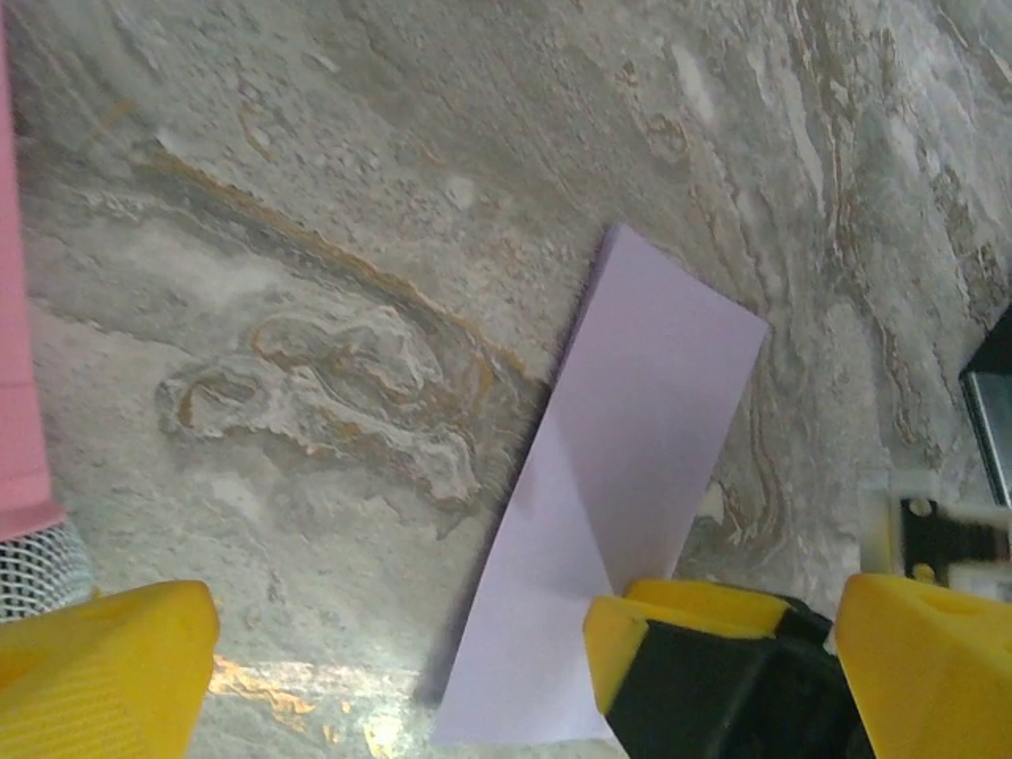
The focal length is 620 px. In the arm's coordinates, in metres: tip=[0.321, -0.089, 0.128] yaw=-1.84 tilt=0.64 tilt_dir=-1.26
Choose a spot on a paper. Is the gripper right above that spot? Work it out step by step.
Paper: at (623, 454)
Going straight down, the gripper lands at: (325, 460)
Offset right in the image ~ 0.120 m
Offset up in the image ~ -0.014 m
Image right, in the arm's axes = (cos(yaw), sin(yaw)) = (cos(-1.84), sin(-1.84)) = (-0.266, -0.964)
Image up, in the arm's axes = (-sin(yaw), cos(yaw)) = (0.964, -0.266)
Move = offset right * image right + offset up * image up = 0.120 * (-0.266, -0.964) + (-0.014) * (0.964, -0.266) = (-0.045, -0.112) m
New position = tip + move = (0.321, -0.089) + (-0.045, -0.112) = (0.276, -0.201) m
Distance to move = sqrt((-0.045)**2 + (-0.112)**2) = 0.121 m
Lined up (within 0.02 m)? 0.121 >= 0.02, so no
